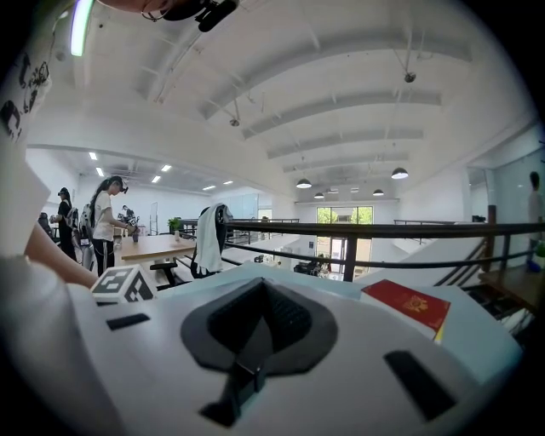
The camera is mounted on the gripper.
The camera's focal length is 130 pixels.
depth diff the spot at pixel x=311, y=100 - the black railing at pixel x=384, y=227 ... 5.8 feet.
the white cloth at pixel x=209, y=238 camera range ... 2.8 feet.
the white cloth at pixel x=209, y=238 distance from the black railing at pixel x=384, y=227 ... 3.6 feet.
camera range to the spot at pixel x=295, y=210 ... 21.6 feet.
